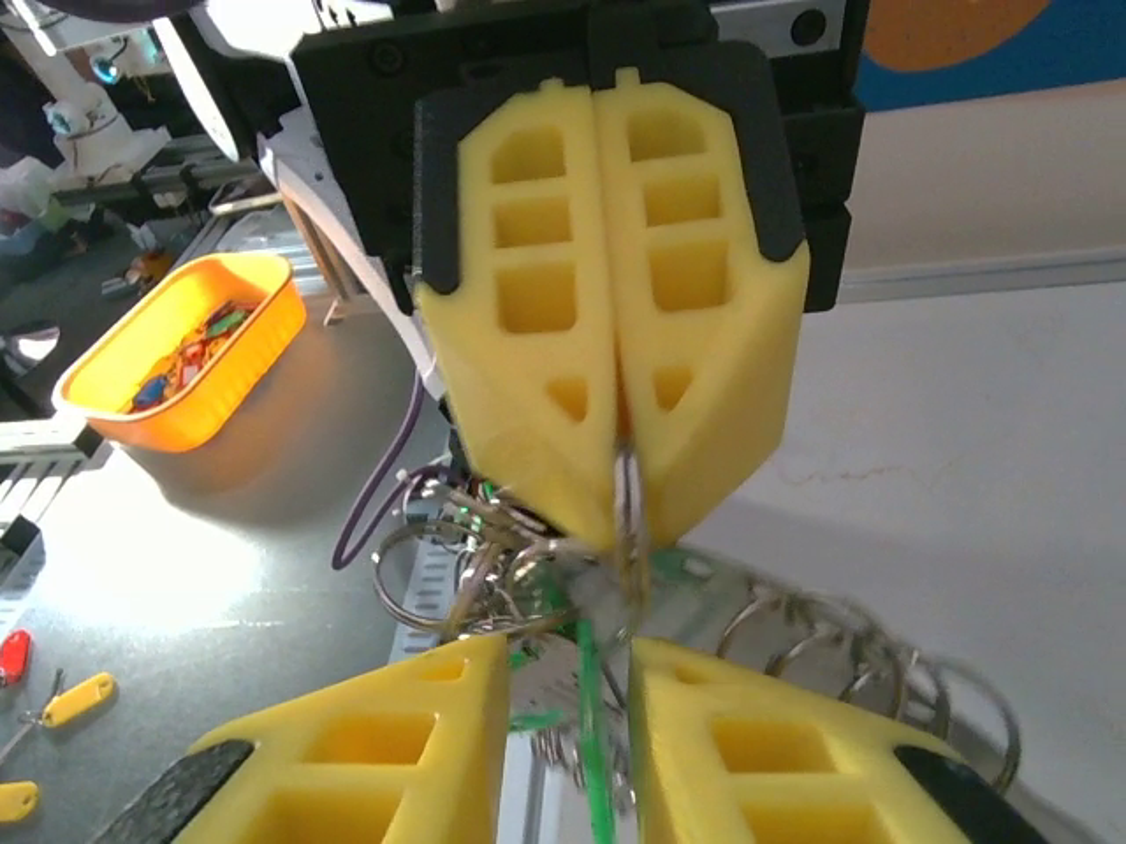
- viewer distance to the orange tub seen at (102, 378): 26.9 inches
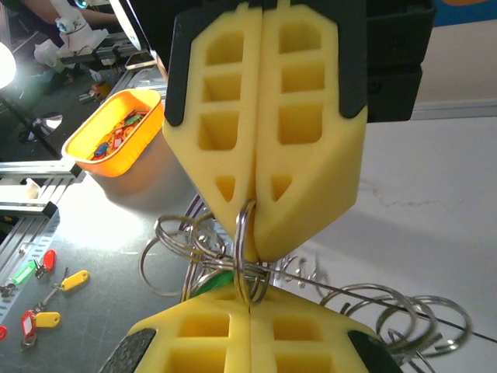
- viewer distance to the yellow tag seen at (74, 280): 20.5 inches
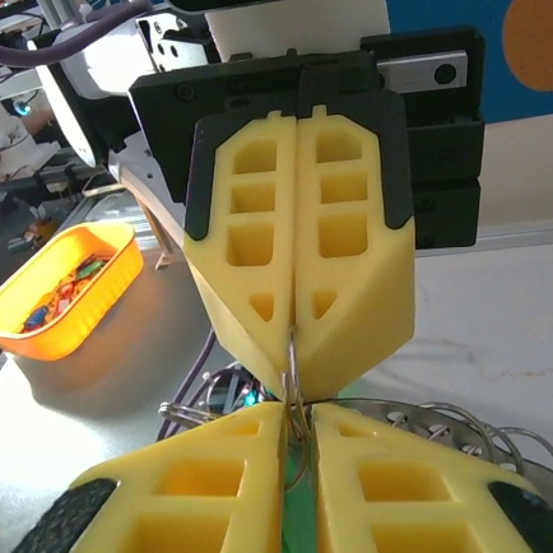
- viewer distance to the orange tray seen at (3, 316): 28.4 inches
